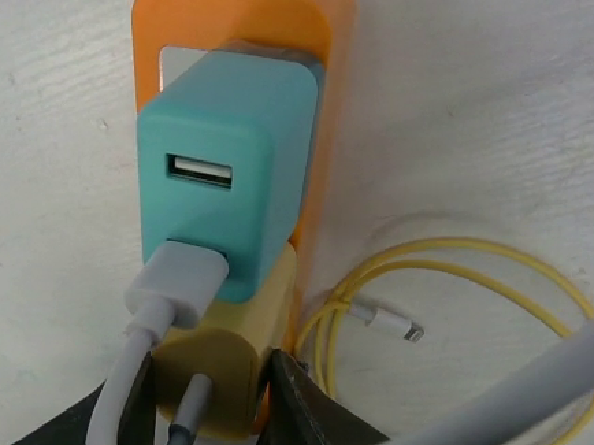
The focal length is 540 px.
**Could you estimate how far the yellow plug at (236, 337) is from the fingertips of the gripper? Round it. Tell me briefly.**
The yellow plug at (236, 337) lies roughly 3 centimetres from the fingertips.

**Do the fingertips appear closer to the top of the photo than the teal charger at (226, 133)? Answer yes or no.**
No.

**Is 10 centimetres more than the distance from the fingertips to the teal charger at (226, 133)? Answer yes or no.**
Yes

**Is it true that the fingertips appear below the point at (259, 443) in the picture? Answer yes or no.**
No.

